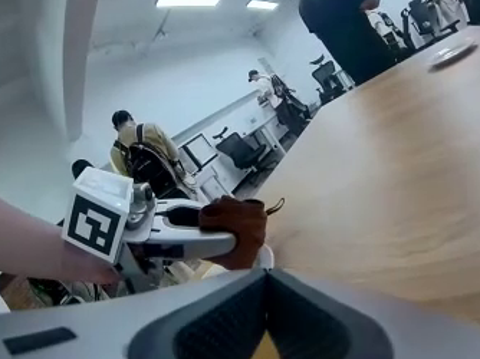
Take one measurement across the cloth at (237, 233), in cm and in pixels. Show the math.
Actual span ≈ 7.6 cm
Endpoints: (200, 229), (264, 236)
Span in pixels = √((264 − 200)² + (236 − 229)²) = 64 px
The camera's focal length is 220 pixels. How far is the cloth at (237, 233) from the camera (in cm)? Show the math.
Depth = focal length × actual span ÷ span in pixels = 220 × 7.6 ÷ 64 = 26.1 cm
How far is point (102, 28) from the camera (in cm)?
221.7
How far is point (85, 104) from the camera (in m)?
2.388
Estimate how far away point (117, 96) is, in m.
2.745
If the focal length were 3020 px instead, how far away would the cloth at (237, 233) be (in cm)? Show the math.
Depth = focal length × actual span ÷ span in pixels = 3020 × 7.6 ÷ 64 = 358.6 cm
